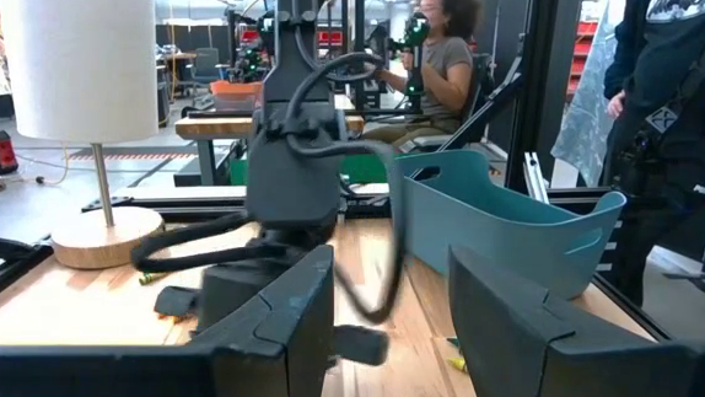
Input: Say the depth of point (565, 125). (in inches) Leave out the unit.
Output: 116.2
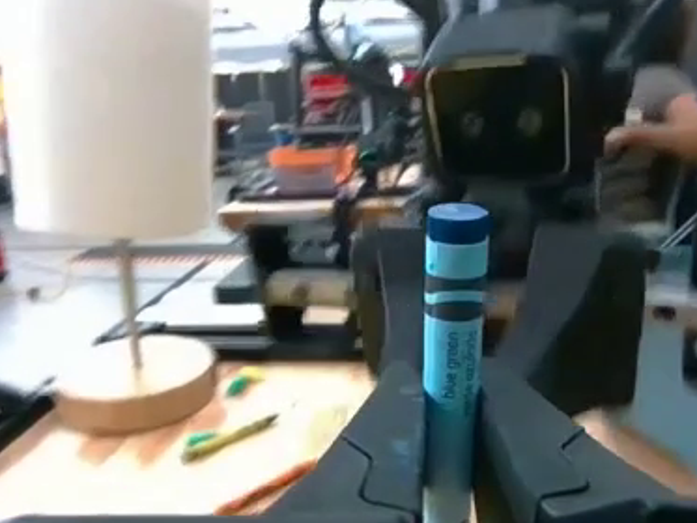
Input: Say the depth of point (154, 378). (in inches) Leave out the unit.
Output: 21.9
